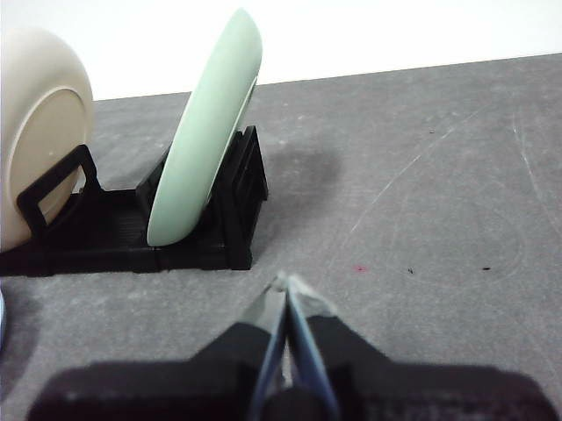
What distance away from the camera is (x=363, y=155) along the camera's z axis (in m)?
0.460

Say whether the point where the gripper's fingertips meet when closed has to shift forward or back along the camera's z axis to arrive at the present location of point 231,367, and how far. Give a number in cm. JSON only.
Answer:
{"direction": "back", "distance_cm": 7.7}

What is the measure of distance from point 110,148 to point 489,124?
0.517m

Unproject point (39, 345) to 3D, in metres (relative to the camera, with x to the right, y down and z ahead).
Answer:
(-0.179, 0.098, 0.285)

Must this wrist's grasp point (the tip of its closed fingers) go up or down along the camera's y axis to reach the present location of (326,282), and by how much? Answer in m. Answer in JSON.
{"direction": "down", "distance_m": 0.030}

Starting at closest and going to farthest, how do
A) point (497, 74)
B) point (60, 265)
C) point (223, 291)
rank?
point (223, 291) → point (60, 265) → point (497, 74)

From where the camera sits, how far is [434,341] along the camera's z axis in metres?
0.245

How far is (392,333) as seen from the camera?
25.4 cm

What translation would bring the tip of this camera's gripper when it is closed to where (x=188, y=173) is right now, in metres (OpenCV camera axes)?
(-0.061, -0.048, 0.108)

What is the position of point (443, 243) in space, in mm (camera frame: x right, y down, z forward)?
(124, 27, 317)

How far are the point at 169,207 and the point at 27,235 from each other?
17.7cm

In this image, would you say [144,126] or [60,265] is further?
[144,126]

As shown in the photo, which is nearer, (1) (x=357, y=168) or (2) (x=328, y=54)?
(1) (x=357, y=168)

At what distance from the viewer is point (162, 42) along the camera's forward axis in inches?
29.08

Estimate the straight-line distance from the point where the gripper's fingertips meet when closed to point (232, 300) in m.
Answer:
0.174

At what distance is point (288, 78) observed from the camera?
2.444ft

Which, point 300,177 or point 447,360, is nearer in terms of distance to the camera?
point 447,360

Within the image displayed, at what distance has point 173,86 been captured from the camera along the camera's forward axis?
2.567 feet

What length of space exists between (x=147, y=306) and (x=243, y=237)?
0.089m

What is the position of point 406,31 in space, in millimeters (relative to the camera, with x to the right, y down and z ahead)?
(201, -303, 675)

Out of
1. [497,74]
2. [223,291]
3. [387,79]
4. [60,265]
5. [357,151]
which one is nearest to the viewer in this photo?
[223,291]

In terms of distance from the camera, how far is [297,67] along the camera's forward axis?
731mm

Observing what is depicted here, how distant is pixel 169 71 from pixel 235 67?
0.582m

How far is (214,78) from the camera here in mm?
236

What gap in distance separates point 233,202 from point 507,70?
55.2cm

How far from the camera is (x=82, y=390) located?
52 mm

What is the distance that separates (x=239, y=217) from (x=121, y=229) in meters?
0.153
